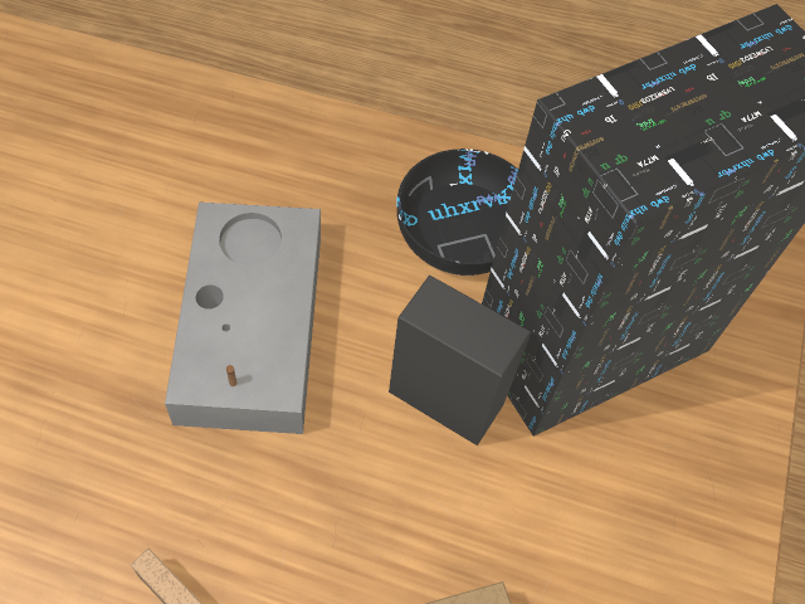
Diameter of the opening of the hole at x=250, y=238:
4 centimetres
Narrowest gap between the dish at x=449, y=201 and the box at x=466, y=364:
5 centimetres
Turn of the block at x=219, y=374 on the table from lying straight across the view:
88°
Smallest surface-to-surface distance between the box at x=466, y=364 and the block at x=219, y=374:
5 centimetres
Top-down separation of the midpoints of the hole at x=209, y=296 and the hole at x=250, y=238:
5 centimetres
